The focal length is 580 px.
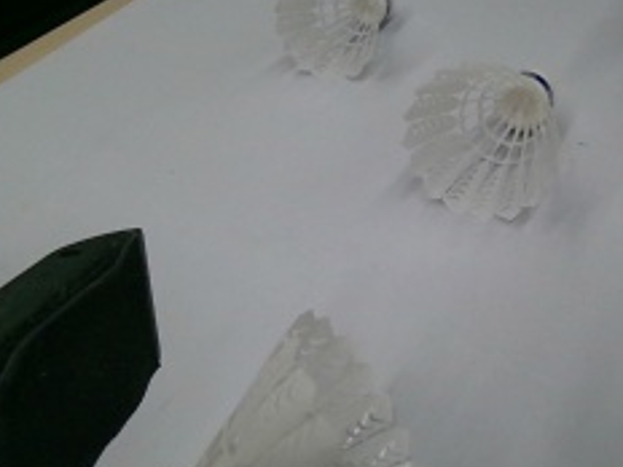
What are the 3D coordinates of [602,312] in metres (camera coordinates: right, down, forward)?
(0.100, 0.027, 0.187)

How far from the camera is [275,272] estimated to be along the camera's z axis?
0.239 meters

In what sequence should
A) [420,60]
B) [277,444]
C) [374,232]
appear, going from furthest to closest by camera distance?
[420,60]
[374,232]
[277,444]

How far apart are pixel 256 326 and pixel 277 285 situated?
0.065ft

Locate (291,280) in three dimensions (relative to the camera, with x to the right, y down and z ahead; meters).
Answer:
(-0.007, 0.019, 0.234)

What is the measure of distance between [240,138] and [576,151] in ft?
0.556

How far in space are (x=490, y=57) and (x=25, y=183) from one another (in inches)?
10.22

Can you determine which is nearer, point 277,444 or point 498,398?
point 277,444

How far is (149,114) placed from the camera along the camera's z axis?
1.167 ft

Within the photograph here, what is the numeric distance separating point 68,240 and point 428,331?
0.178 meters

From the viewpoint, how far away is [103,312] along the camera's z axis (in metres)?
0.081

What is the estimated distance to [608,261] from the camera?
7.91 inches

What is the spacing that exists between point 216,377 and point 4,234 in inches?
6.08

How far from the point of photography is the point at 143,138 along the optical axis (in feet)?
1.107

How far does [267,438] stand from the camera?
134mm

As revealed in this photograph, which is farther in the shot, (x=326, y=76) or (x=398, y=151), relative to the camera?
(x=326, y=76)

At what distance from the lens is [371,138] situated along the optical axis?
11.37 inches

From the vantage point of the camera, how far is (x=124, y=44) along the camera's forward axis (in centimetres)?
43.3

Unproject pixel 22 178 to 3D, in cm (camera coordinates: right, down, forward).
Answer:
(-15.2, -2.9, 33.5)

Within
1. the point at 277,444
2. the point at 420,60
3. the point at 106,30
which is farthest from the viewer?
the point at 106,30

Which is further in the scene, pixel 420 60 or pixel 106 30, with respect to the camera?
pixel 106 30

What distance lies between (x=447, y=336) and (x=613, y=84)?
171 millimetres

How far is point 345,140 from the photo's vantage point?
29.2cm
